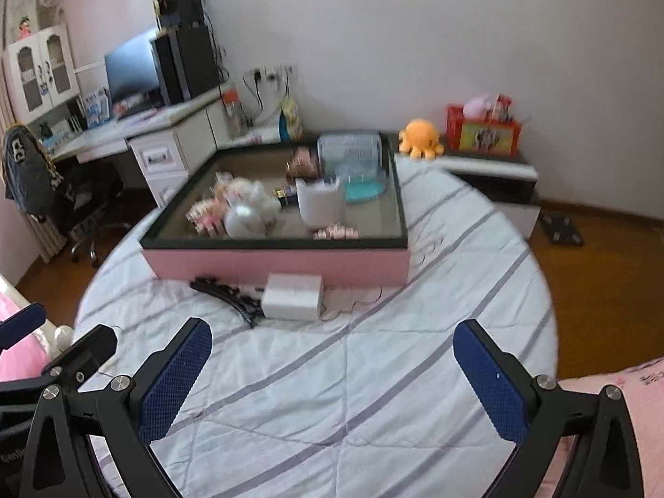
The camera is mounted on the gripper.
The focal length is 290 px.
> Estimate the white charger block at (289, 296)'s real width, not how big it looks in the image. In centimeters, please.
roughly 5.2 centimeters
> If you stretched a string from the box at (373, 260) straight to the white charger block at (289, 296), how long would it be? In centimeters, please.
roughly 7.9 centimeters
